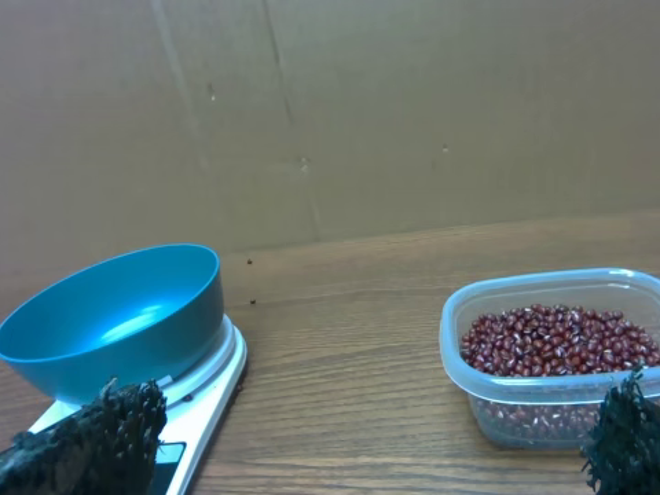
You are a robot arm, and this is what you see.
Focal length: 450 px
Which is the shorter reach from the fingertips, the blue bowl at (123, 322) or the scale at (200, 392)?
Answer:
scale
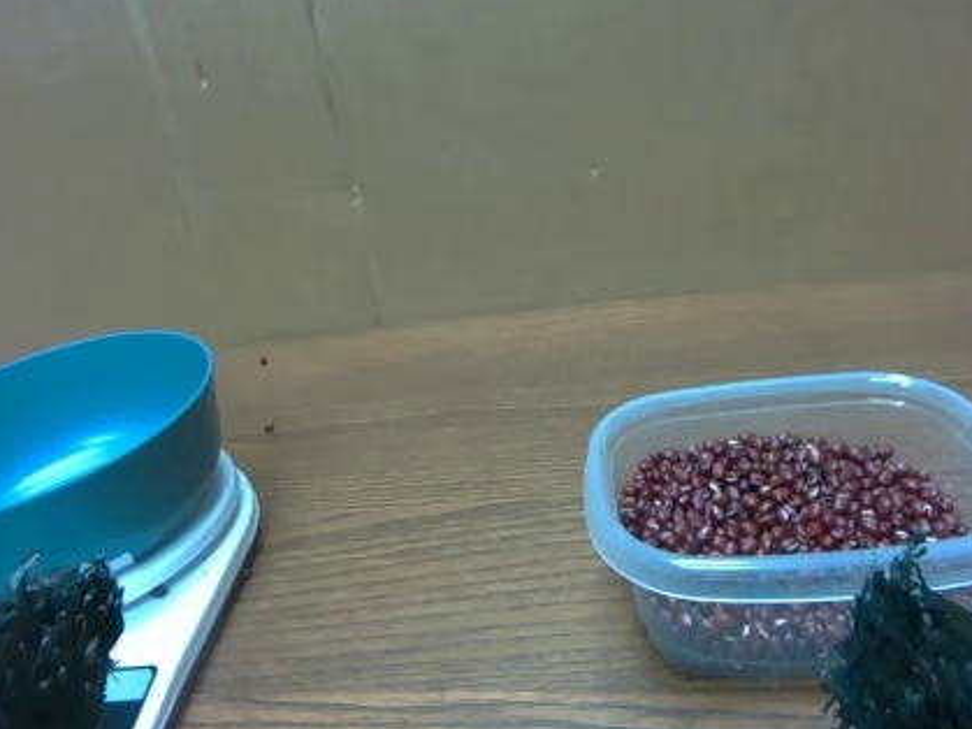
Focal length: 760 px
Which is the shorter reach from the fingertips, the blue bowl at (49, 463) or the scale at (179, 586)?
Answer:
scale
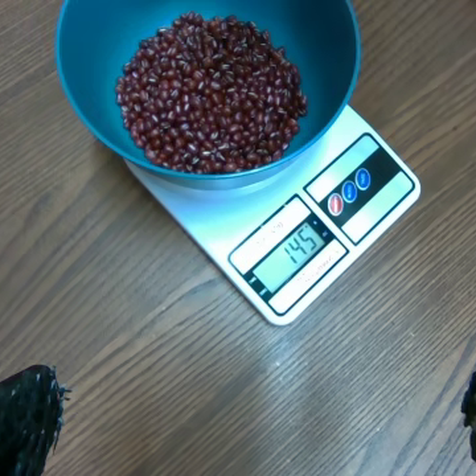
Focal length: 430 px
Which is the shorter reach from the fingertips, the blue bowl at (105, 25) or the white scale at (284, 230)?
Answer:
white scale
